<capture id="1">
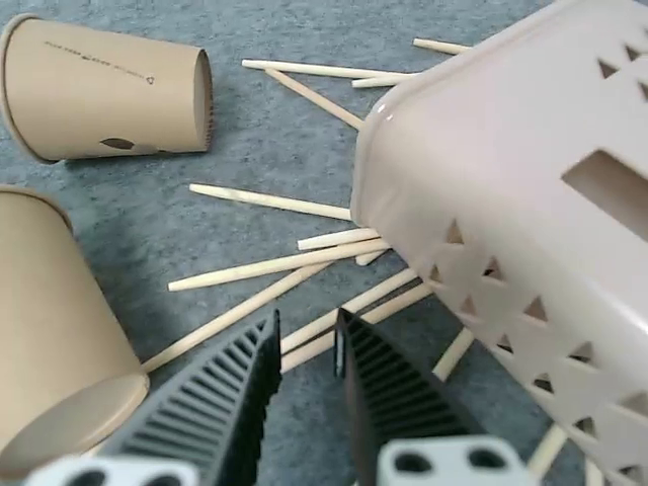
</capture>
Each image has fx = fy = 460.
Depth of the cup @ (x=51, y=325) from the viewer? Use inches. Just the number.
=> 5.8
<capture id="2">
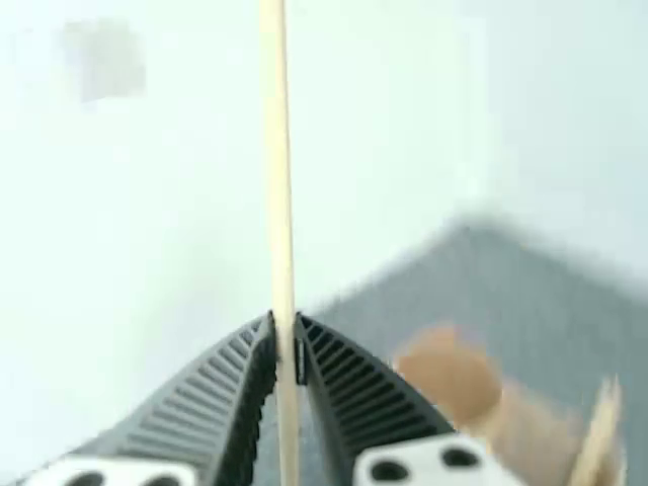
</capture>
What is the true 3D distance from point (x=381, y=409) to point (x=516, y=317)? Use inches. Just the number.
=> 19.7
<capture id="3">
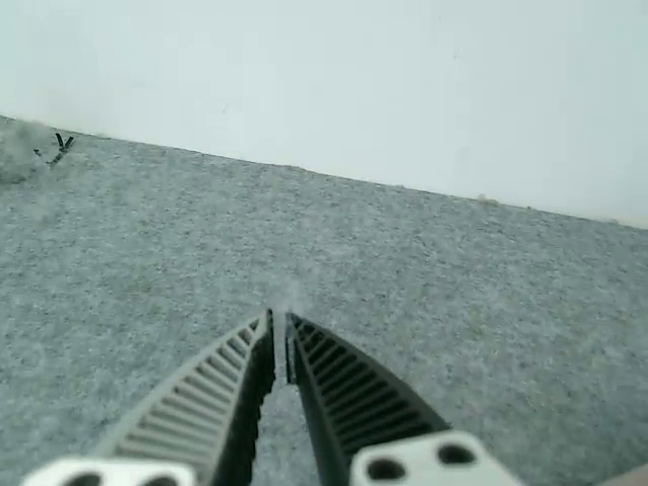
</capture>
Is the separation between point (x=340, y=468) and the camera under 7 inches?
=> Yes
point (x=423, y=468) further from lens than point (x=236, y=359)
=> No
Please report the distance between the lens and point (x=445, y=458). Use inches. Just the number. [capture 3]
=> 2.8
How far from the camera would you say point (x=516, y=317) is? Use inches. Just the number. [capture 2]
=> 20.8
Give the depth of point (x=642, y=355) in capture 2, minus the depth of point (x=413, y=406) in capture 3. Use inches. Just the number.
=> 16.3
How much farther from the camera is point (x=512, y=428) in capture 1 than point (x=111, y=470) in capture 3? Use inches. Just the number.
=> 4.0
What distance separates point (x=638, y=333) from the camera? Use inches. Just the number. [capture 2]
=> 20.4
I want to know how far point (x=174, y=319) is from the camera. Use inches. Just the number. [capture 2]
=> 19.1
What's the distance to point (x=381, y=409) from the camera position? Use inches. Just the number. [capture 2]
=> 3.3
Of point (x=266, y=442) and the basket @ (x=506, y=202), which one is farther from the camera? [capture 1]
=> point (x=266, y=442)
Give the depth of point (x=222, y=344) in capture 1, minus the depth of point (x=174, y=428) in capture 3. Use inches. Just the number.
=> 1.2
